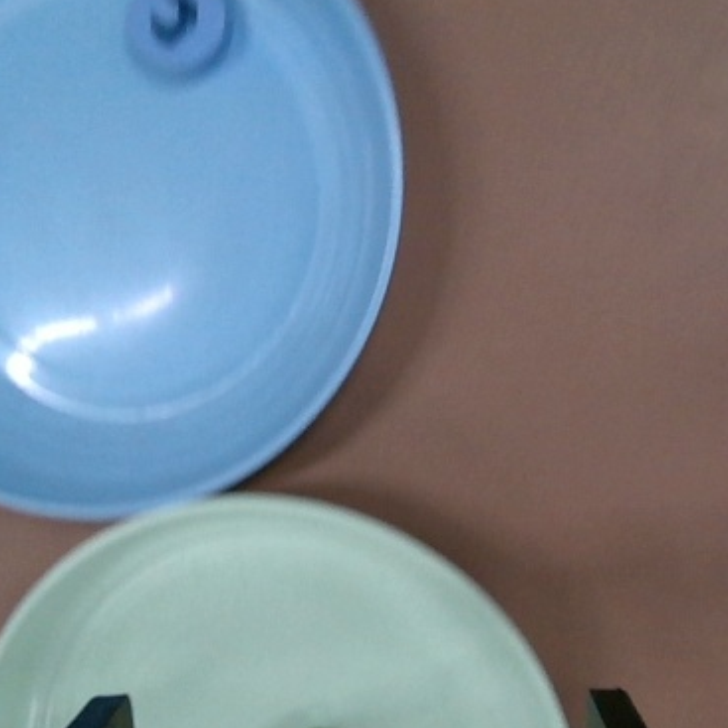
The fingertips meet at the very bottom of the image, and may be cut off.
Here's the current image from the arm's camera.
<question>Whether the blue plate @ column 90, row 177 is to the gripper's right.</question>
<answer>No</answer>
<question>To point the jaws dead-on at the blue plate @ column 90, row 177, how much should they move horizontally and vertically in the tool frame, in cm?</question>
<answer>Left 9.1 centimeters, up 12.8 centimeters</answer>
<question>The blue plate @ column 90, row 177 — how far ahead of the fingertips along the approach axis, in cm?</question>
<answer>Approx. 9.5 centimeters</answer>
